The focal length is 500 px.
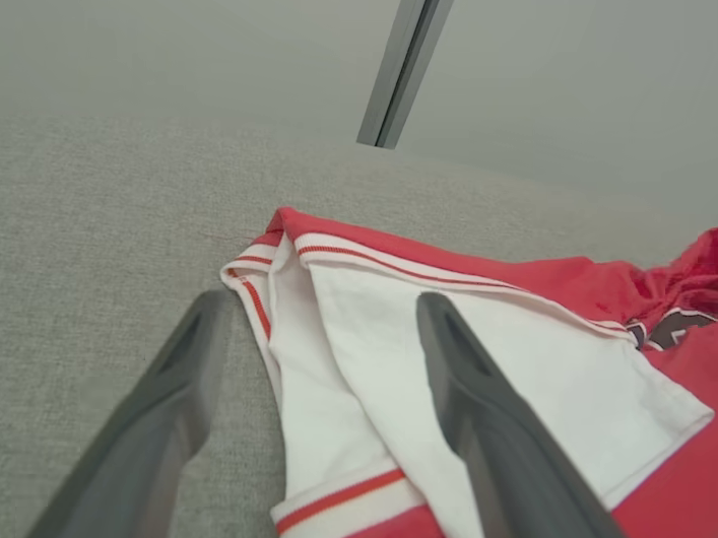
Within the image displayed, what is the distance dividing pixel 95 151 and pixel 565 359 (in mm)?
274

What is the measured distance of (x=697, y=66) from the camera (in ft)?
2.440

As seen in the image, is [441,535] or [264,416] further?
[264,416]

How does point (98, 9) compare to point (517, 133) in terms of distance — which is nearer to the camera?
point (98, 9)

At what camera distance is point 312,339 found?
0.650 feet

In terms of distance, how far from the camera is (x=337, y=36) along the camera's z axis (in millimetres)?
643

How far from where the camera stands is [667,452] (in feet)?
0.651

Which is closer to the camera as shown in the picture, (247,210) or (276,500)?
(276,500)

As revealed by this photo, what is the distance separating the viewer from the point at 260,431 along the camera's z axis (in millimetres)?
171

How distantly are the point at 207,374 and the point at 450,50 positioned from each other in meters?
0.691

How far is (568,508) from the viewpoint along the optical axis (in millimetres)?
61

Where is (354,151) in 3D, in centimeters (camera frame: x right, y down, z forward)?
(-0.3, -9.0, 38.3)

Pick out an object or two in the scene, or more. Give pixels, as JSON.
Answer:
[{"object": "white panel", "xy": [523, 378]}]

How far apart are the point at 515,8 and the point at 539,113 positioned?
161mm

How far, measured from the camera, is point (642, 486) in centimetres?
18.5

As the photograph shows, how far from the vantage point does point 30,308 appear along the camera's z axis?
181 mm

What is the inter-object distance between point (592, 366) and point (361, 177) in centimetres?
19.3

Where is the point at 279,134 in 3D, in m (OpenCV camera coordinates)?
(-0.059, -0.101, 0.370)
